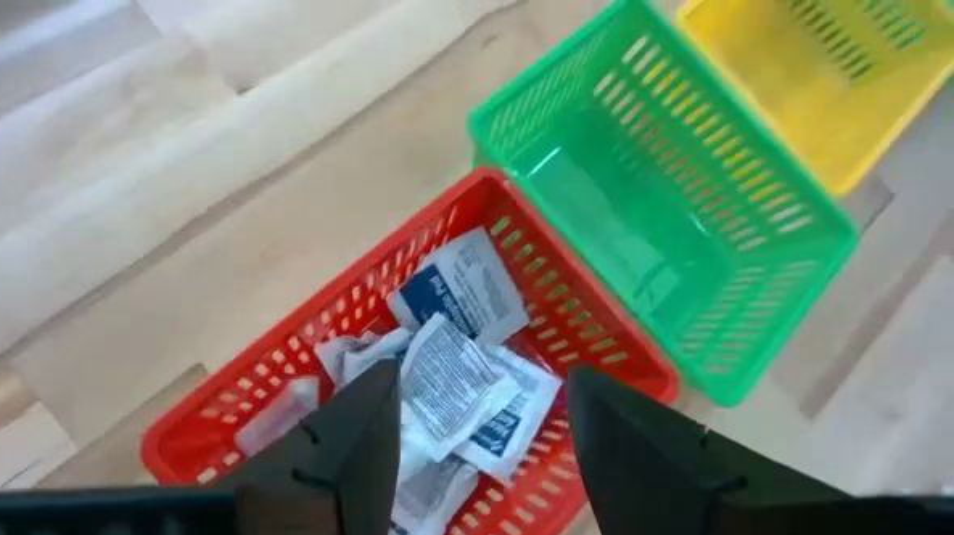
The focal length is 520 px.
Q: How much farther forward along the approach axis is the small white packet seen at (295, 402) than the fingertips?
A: For the fingertips to be even with the small white packet seen at (295, 402), the arm must advance 2.9in.
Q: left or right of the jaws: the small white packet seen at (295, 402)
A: Compared with the jaws, the small white packet seen at (295, 402) is off to the left.
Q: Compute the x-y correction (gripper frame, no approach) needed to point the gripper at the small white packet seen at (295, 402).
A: To line the gripper up with the small white packet seen at (295, 402) in its own frame, it should move 2.6in to the left and 2.0in down.
